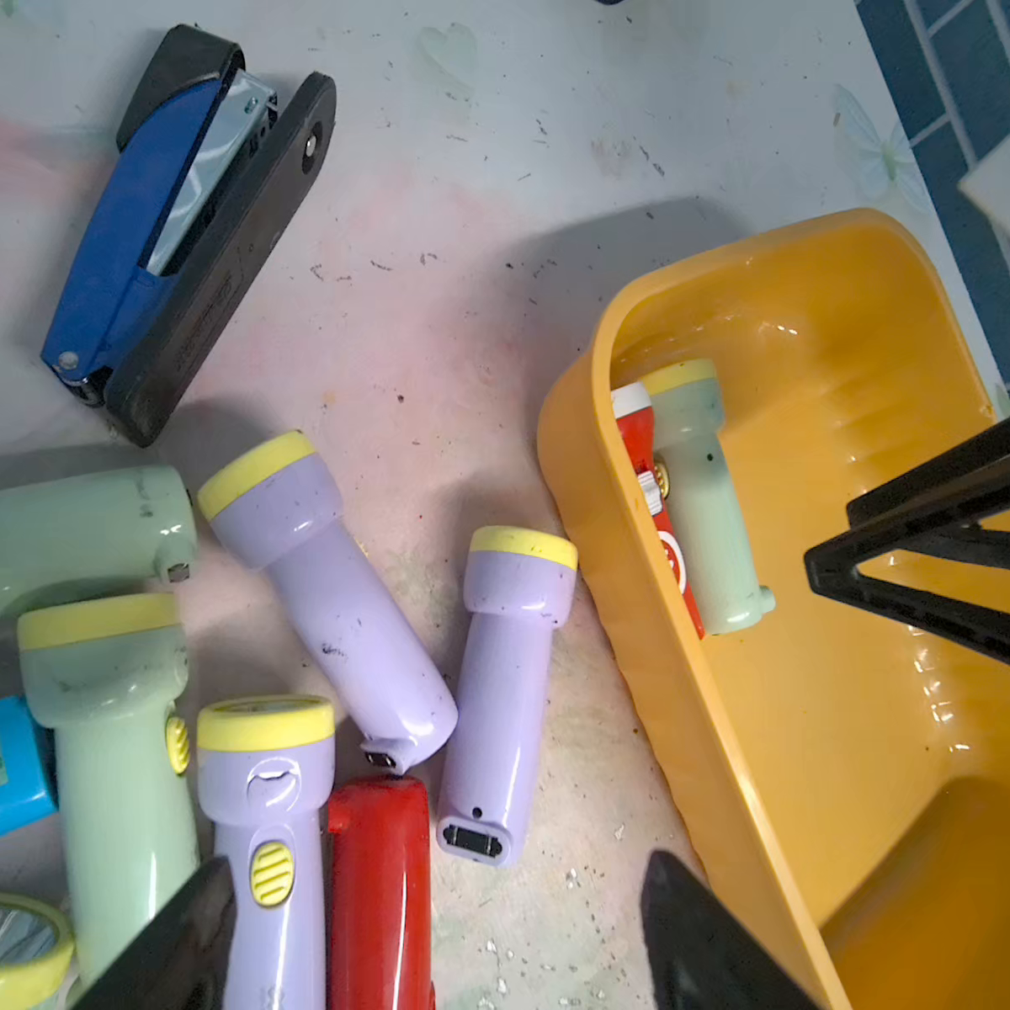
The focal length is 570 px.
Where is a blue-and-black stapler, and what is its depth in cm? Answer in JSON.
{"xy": [217, 166], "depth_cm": 21.5}
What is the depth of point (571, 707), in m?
0.268
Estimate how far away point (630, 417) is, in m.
0.242
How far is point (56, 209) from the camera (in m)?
0.216
